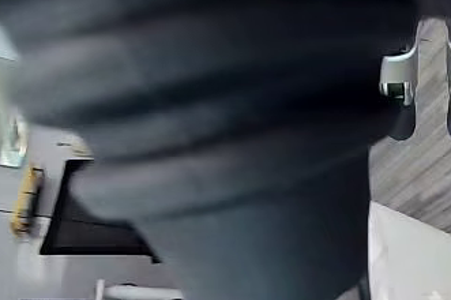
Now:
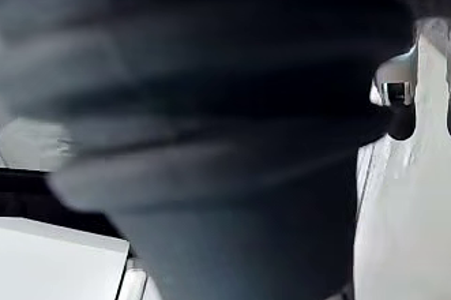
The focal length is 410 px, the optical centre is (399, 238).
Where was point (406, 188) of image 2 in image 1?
out of view
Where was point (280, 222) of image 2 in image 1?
on the gripper
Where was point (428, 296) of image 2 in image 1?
out of view
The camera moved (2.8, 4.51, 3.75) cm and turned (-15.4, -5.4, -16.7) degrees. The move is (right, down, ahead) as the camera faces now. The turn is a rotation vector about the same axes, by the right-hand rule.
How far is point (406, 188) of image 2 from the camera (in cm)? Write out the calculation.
Same point in image 1: out of view, so can't triangulate
Estimated depth ≈ 59.5 cm
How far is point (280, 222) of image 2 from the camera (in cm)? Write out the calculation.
Same point in image 1: it moves with the camera, so can't triangulate
Estimated depth ≈ 4.5 cm
